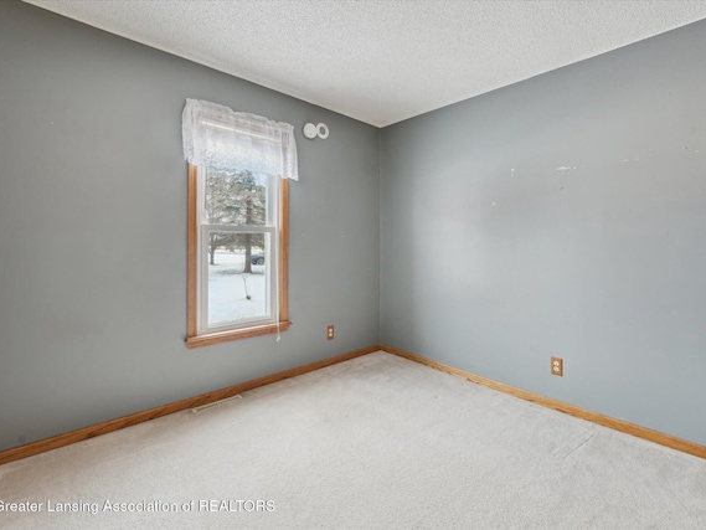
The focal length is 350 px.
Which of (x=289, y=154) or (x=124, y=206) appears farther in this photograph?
(x=289, y=154)

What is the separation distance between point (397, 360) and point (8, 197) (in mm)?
2945

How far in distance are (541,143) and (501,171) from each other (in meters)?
0.32

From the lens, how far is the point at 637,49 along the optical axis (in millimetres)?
2074

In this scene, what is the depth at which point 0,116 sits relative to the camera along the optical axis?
172 cm

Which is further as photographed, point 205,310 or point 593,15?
point 205,310

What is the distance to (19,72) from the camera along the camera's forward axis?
177 cm

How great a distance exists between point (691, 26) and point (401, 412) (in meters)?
2.74

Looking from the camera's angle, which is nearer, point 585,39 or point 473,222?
point 585,39

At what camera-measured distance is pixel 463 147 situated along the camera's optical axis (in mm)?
2921

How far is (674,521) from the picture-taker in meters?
1.42

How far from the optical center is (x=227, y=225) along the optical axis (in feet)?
8.36

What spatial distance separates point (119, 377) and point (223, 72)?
2110mm

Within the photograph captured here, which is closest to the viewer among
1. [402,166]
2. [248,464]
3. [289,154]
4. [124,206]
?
[248,464]

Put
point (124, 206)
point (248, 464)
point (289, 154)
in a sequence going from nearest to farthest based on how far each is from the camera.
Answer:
point (248, 464)
point (124, 206)
point (289, 154)

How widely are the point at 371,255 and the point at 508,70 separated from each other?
1884mm

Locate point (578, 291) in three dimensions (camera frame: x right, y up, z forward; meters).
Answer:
(1.48, -0.17, 2.32)

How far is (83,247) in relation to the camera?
1954 millimetres

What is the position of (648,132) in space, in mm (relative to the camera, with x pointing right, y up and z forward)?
(1699, 764, 2043)

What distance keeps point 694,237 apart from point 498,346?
134 centimetres

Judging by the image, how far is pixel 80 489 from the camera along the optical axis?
157 centimetres

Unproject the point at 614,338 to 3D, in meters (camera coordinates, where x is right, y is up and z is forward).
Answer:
(1.61, -0.45, 2.18)

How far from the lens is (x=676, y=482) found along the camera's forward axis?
5.47ft
